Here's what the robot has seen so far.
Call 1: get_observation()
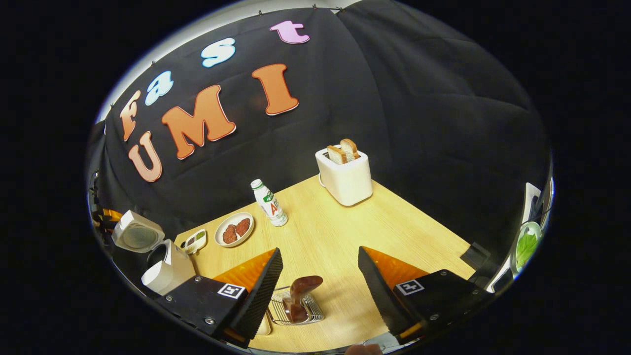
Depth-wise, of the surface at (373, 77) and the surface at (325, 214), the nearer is the surface at (325, 214).
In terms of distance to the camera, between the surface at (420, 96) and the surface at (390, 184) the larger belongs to the surface at (390, 184).
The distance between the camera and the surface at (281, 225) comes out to 50.4 cm.
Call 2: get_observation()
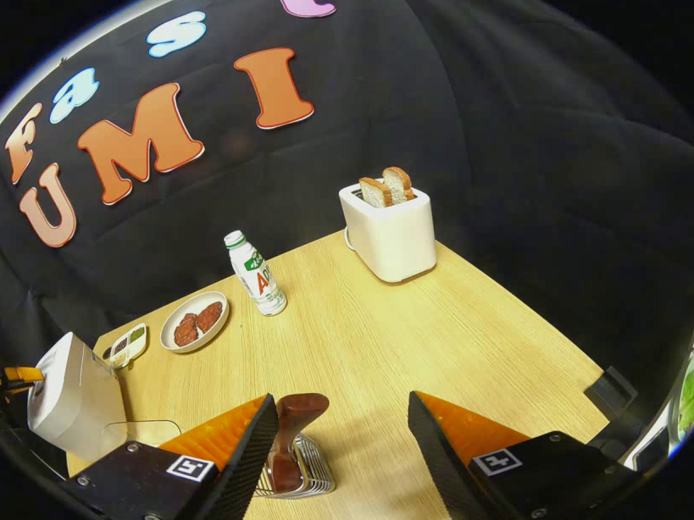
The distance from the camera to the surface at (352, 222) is 52.7 cm.
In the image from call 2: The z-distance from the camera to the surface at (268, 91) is 57.1 cm.
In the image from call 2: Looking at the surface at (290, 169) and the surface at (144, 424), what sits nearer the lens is the surface at (144, 424).
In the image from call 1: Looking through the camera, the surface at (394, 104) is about 66.2 cm away.
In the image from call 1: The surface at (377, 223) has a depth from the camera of 38.2 cm.
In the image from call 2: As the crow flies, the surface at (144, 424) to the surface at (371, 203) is 64.9 cm.
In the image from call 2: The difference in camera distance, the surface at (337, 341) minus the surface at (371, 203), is -7.2 cm.
